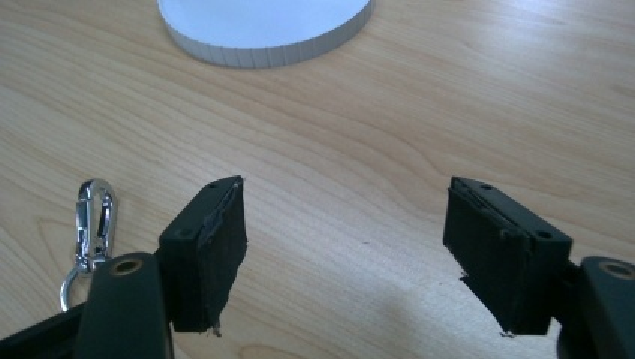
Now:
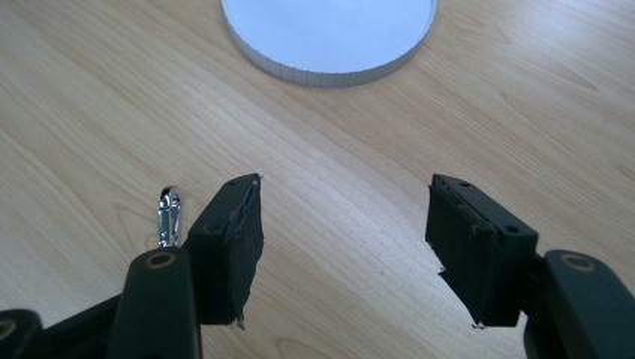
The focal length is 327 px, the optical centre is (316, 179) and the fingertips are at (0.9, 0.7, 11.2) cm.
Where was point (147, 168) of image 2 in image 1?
[79, 174]
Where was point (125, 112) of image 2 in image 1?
[56, 124]
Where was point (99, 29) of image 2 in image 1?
[34, 54]
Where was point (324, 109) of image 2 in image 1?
[275, 86]
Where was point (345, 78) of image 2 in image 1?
[292, 51]
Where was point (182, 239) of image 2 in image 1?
[117, 242]
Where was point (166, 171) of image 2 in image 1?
[101, 173]
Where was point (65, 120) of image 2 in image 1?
out of view
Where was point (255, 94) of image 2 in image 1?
[199, 85]
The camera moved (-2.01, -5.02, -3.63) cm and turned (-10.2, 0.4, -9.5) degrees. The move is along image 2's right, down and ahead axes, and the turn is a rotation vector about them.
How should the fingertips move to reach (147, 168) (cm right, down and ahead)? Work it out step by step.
Same point in image 1: (79, 174)
Lens distortion: small
Corrected for the turn = (79, 174) rotated by (10.2, -0.4, 9.5) degrees = (77, 74)
Parallax in y = 74 - 168 = -94 px
Pixels from centre = 74 - 179 = -105 px
Depth = (focal length * move down - pixels from centre * move ahead) / parallax = (327 * (-5.02) - (-105) * (-3.63)) / (-94) = (-1641.54 - 381.15) / (-94) = -2022.69 / (-94) = 21.5 cm
Right of the camera = (x - centre x) * depth / focal length = (147 - 316) * 21.5 / 327 = -11.1 cm
Down from the camera = (y - centre y) * depth / focal length = (168 - 179) * 21.5 / 327 = -0.7 cm
From the fingertips = (right, down, depth) - fingertips = (-11.1, -0.7, 21.5) - (0.9, 0.7, 11.2) = (-12.0, -1.4, 10.3) cm
If I closed now, would that point be between the fingertips? no
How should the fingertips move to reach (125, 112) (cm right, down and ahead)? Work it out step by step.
Same point in image 1: (56, 124)
Lens distortion: small
Corrected for the turn = (56, 124) rotated by (10.2, -0.4, 9.5) degrees = (55, 15)
Parallax in y = 15 - 112 = -97 px
Pixels from centre = 15 - 179 = -164 px
Depth = (focal length * move down - pixels from centre * move ahead) / parallax = (327 * (-5.02) - (-164) * (-3.63)) / (-97) = (-1641.54 - 595.32) / (-97) = -2236.86 / (-97) = 23.1 cm
Right of the camera: about -13.7 cm
Down from the camera: about -4.7 cm
From the fingertips = (right, down, depth) - fingertips = (-13.7, -4.7, 23.1) - (0.9, 0.7, 11.2) = (-14.6, -5.4, 11.9) cm
If I closed now, would that point be between the fingertips? no
